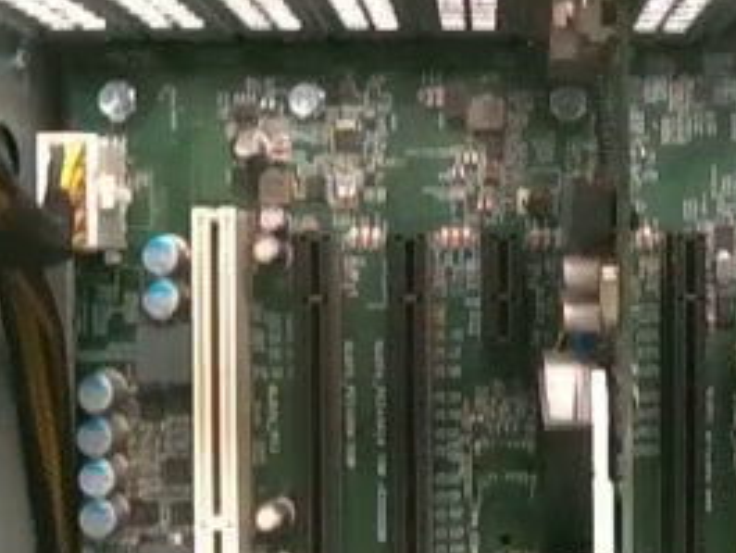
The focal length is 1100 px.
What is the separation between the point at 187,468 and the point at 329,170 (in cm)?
7.3

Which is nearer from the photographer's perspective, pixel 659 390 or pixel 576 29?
pixel 576 29

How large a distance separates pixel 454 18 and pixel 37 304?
0.10m

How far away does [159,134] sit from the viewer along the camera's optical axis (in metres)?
0.25

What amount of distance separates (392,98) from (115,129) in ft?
0.20

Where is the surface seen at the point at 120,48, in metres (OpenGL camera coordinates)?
(-0.053, 0.050, -0.253)

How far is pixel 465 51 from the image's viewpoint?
0.24 m

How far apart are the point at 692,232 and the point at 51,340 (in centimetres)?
13.8

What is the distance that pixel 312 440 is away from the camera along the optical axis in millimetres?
246

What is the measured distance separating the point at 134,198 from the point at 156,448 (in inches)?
2.19

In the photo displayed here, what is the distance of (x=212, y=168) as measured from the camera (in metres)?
0.25

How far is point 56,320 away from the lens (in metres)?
0.24

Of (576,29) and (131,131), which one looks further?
(131,131)

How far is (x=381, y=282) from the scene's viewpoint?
0.25 metres

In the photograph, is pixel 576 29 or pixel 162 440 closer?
pixel 576 29

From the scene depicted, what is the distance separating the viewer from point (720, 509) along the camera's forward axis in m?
0.24

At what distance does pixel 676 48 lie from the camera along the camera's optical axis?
24.0 centimetres

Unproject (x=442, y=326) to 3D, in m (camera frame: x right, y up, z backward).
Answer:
(0.017, -0.011, -0.245)

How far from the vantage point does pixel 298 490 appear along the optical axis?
24.7cm

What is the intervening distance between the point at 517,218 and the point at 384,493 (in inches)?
2.69

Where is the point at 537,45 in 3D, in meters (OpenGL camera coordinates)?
(0.038, 0.052, -0.244)
